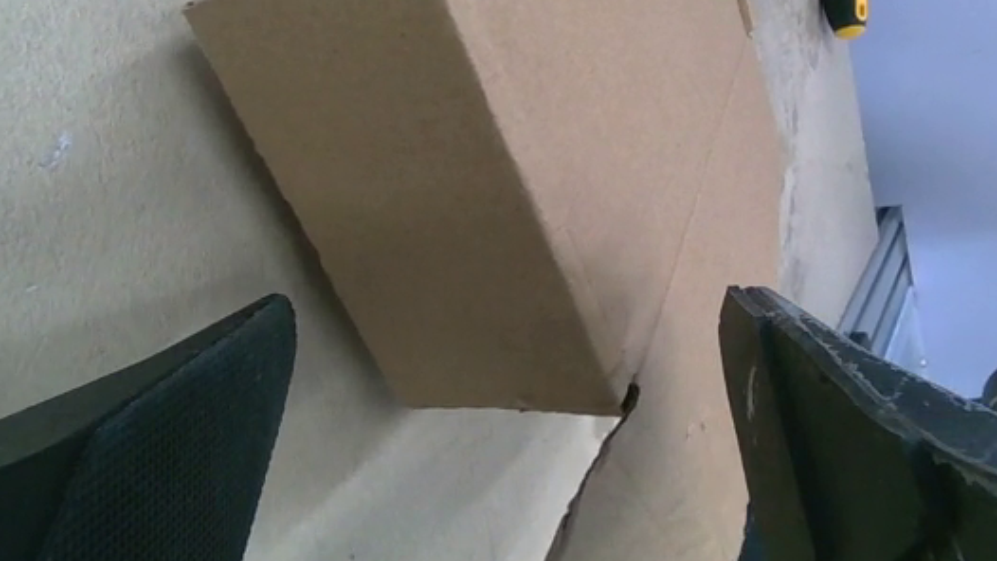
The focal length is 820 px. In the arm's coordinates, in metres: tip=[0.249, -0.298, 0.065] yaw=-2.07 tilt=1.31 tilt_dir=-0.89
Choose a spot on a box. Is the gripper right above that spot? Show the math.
Box: at (486, 65)
Going straight down, the gripper lands at: (514, 302)
Error right in the image ≈ -0.024 m
Error up in the image ≈ 0.036 m
Image right, in the arm's axes = (cos(yaw), sin(yaw)) = (cos(-2.07), sin(-2.07)) = (-0.479, -0.878)
Image up, in the arm's axes = (-sin(yaw), cos(yaw)) = (0.878, -0.479)
Move = error right × image right + error up × image up = -0.024 × (-0.479, -0.878) + 0.036 × (0.878, -0.479) = (0.043, 0.004) m
Target = tip + move = (0.249, -0.298) + (0.043, 0.004) = (0.292, -0.294) m
Length of the move = √(0.043² + 0.004²) = 0.043 m
Lined up (within 0.02 m)? 0.043 ≥ 0.02, so no
